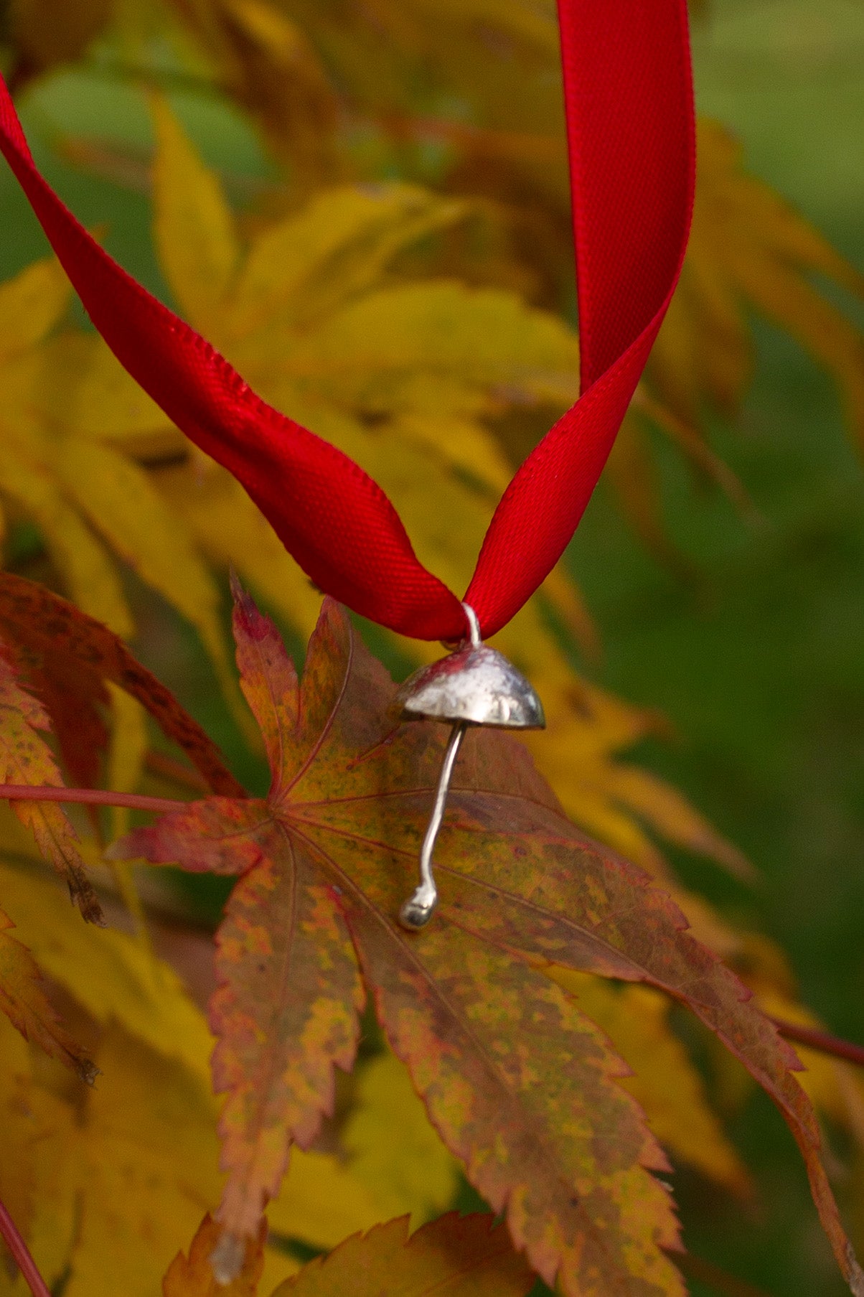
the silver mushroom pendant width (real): 1.4 centimeters
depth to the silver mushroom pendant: 17.4 centimeters
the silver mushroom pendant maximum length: 3.0 centimeters
